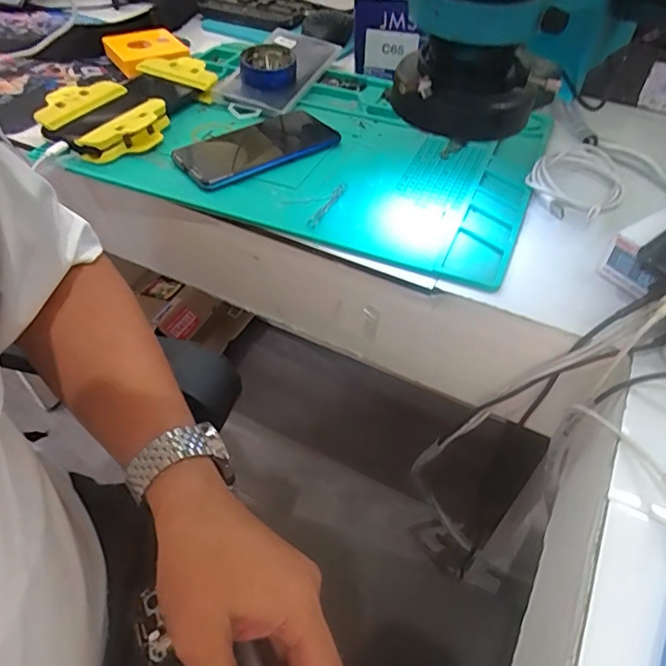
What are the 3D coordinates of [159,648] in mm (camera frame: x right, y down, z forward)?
(-108, 196, 321)

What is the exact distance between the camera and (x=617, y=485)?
0.279 metres

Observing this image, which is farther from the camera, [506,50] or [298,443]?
[298,443]

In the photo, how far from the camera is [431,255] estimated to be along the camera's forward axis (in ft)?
1.296

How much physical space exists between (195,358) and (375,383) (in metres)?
0.841

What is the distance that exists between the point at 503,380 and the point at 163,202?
33.0 cm

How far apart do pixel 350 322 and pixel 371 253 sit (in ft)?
0.248

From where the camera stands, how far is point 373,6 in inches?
21.71

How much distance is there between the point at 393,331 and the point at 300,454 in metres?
0.739

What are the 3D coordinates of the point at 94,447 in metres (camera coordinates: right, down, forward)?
(-0.287, 0.137, 0.622)

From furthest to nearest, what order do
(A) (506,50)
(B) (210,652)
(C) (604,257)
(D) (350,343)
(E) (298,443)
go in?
(E) (298,443), (D) (350,343), (C) (604,257), (A) (506,50), (B) (210,652)

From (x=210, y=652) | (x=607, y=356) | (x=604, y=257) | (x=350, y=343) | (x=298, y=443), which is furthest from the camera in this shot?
(x=298, y=443)

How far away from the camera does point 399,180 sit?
472mm

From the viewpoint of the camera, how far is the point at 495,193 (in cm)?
45.3

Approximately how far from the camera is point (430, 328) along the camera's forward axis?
1.335 ft

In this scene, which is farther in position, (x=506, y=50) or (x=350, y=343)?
(x=350, y=343)

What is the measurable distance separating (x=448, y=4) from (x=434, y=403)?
3.199ft

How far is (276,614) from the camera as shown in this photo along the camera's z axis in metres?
0.272

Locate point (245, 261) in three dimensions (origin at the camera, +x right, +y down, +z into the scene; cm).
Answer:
(-7.9, -6.5, 46.8)

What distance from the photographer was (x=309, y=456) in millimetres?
1114

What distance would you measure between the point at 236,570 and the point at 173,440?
87 mm

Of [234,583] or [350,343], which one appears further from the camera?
[350,343]

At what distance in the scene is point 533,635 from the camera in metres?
0.327
